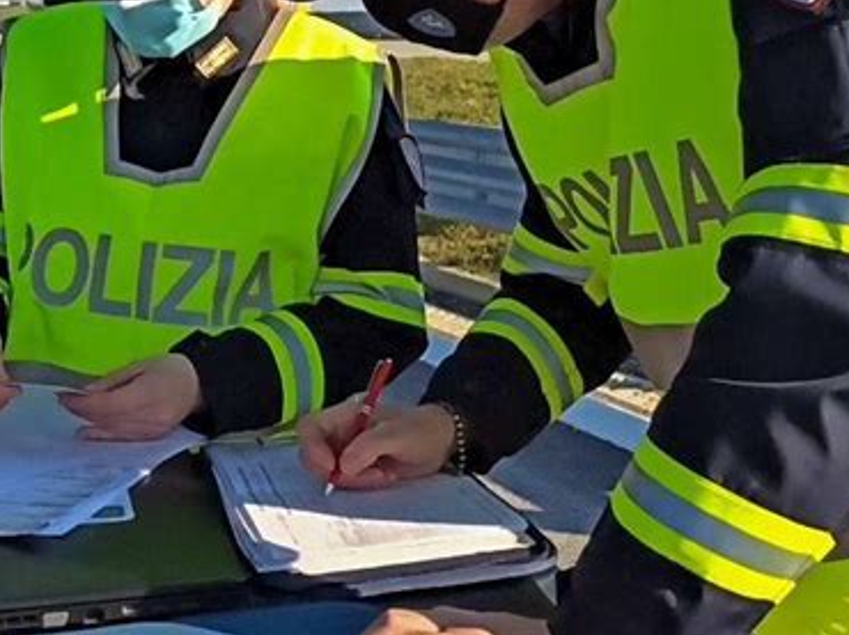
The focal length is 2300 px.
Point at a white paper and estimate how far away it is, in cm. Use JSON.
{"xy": [354, 516], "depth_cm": 164.5}
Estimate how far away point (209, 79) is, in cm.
205.5
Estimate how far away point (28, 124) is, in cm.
208.8
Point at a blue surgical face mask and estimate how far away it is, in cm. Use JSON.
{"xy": [168, 17], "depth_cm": 206.0}
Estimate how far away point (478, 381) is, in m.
1.773
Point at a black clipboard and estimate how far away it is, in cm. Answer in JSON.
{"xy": [356, 578], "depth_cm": 152.5}
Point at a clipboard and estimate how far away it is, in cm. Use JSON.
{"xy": [382, 574], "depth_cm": 153.2}
